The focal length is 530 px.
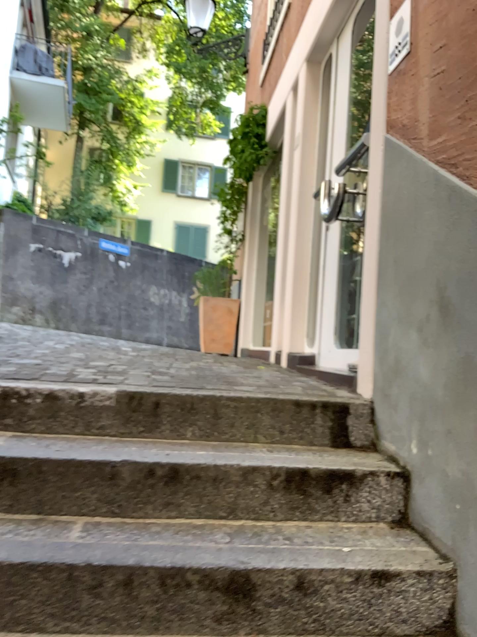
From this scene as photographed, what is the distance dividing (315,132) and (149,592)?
3208mm

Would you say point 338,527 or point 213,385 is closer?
point 338,527

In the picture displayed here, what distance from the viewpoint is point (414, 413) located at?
158cm

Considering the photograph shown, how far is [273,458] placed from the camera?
1.62 m

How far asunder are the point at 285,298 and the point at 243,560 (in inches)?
104

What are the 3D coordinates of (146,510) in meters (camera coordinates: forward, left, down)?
(1.51, 0.26, 0.55)

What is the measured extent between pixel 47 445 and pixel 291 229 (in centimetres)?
276

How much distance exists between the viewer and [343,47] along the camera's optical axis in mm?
3236

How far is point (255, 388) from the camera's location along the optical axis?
2.07 metres

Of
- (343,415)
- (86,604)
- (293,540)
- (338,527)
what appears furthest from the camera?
(343,415)

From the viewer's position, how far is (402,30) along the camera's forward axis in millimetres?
1875

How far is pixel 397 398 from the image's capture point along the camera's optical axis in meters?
1.71

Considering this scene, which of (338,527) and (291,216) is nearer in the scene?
(338,527)

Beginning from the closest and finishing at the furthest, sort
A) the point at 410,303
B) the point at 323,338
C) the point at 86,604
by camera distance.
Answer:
the point at 86,604 < the point at 410,303 < the point at 323,338

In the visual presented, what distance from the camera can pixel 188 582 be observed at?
4.06 feet

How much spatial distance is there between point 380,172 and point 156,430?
1230mm

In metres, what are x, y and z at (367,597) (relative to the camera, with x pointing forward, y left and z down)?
(1.28, -0.31, 0.67)

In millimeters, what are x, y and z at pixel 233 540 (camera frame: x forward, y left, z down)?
(1385, 16, 578)

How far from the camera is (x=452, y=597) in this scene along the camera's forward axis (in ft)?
4.27

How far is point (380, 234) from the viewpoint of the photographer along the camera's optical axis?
1.94 metres

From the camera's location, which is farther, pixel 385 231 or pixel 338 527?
pixel 385 231

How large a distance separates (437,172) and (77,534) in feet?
4.58

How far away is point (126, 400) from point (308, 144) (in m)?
2.65
